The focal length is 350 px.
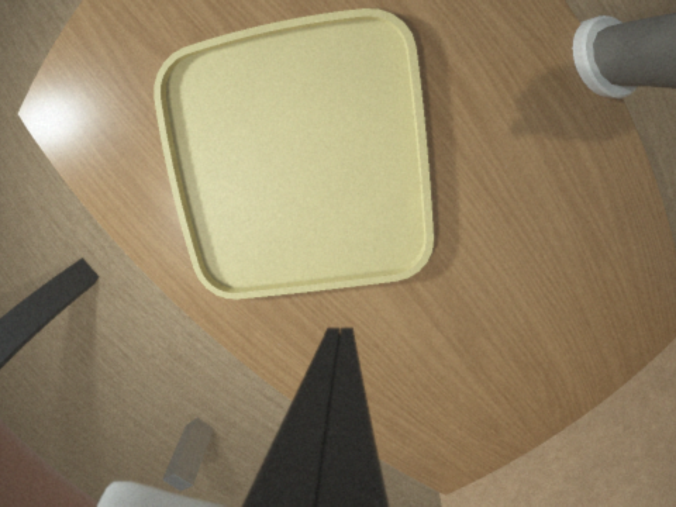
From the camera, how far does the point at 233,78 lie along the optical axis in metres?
0.287

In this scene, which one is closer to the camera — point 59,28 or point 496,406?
point 496,406

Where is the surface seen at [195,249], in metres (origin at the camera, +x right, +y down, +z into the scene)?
(-0.149, -0.004, 0.344)

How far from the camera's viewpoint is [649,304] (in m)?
0.360

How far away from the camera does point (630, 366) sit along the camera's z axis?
1.325 ft

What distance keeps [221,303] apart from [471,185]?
29.5cm

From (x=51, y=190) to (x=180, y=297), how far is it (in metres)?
1.584

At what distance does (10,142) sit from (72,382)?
5.095 feet

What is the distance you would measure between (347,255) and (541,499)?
49.7 cm

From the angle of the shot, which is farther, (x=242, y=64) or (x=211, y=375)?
(x=211, y=375)

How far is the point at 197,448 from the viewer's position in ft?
5.337

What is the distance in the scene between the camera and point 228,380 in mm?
1651

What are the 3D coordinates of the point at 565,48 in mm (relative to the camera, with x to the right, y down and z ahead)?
(223, -208, 255)

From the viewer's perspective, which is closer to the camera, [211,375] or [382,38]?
[382,38]

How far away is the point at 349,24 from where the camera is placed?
0.265 metres

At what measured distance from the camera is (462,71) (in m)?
0.277

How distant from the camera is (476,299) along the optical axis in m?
0.364
